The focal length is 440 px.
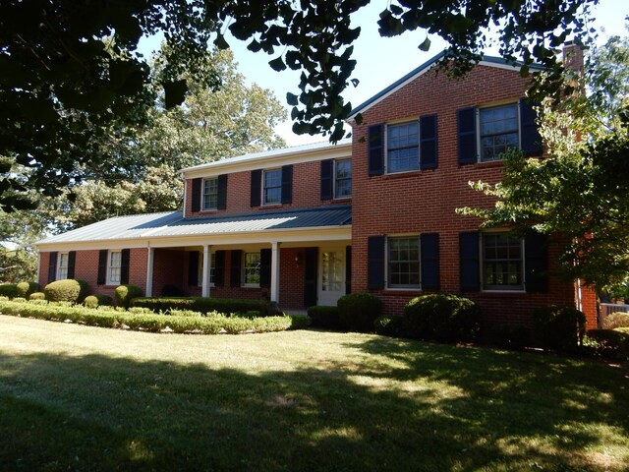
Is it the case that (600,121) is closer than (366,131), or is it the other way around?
(600,121)

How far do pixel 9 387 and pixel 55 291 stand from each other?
16000 millimetres

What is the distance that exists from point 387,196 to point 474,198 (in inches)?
92.9

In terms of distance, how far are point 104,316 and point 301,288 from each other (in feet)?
22.4

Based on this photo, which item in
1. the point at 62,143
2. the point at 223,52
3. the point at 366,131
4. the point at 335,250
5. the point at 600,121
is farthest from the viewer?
the point at 223,52

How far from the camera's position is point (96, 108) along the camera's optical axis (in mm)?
2209

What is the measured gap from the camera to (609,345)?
8875mm

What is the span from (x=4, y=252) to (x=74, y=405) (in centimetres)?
3633

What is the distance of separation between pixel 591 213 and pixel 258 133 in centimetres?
3183

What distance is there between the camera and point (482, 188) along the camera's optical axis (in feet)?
32.0

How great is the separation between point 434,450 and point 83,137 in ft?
15.2

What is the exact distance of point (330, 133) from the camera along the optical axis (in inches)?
176

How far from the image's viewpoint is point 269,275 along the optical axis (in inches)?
688

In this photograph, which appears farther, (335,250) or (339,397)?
(335,250)

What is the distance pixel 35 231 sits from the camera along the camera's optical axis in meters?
33.8

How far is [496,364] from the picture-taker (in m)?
7.80

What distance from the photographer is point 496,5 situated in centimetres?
495

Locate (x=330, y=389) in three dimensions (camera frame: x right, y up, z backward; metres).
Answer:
(0.21, -2.02, -5.82)

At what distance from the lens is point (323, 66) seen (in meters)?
4.11

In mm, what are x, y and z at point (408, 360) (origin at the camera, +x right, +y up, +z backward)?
(1693, -2243, -7992)

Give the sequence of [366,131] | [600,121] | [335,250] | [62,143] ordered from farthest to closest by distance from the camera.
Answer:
[335,250], [366,131], [600,121], [62,143]

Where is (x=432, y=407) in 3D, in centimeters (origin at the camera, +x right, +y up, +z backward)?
(138, -199, -515)

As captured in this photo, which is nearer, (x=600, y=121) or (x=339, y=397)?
(x=339, y=397)
